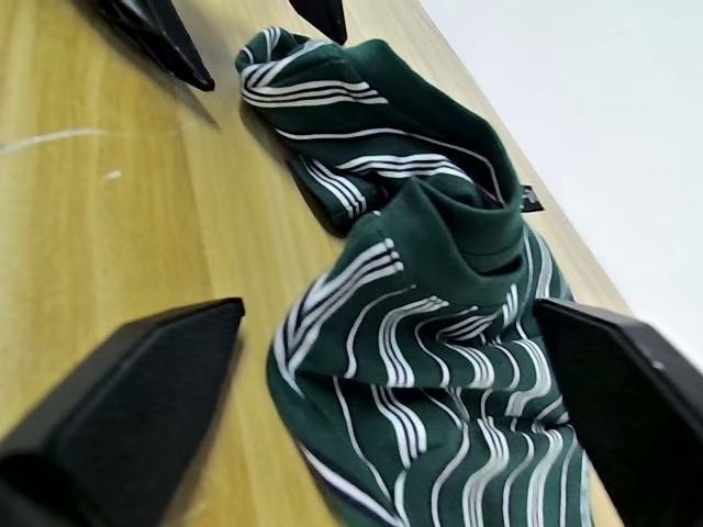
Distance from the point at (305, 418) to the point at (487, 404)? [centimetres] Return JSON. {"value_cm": 8.8}
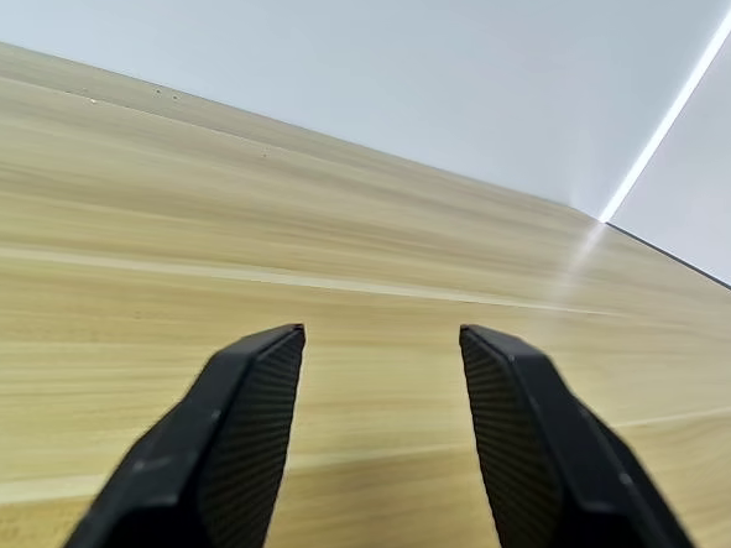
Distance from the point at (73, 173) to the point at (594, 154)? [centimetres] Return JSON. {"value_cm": 82.8}
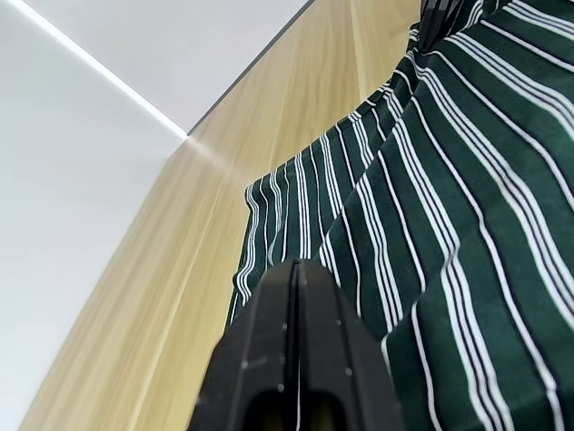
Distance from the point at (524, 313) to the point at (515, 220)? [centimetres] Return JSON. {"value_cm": 4.1}
